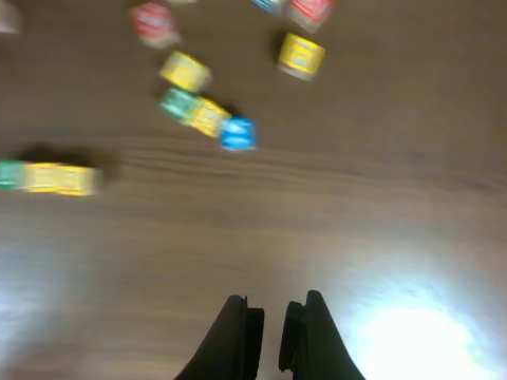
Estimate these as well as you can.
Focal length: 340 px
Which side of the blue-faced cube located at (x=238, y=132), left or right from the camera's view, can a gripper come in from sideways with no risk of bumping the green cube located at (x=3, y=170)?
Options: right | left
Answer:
right
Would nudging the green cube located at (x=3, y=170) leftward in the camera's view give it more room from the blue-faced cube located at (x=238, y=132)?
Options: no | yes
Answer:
yes
